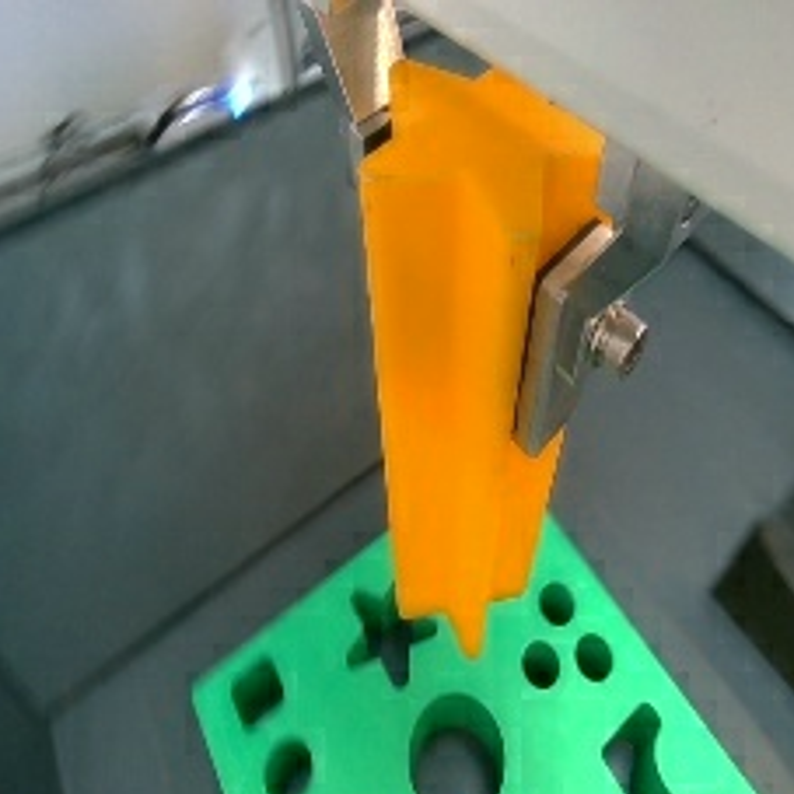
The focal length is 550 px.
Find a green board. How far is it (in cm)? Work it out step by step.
Position in the image: (599, 774)
Opposite edges: (197, 708), (690, 708)
Apparent size = 690 - 197 = 493 px
True size ~ 27.7 cm
Depth = focal length * true size / apparent size = 550 * 27.7 / 493 = 30.9 cm
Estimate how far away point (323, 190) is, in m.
0.403
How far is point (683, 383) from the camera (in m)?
0.478
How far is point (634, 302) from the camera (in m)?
0.527
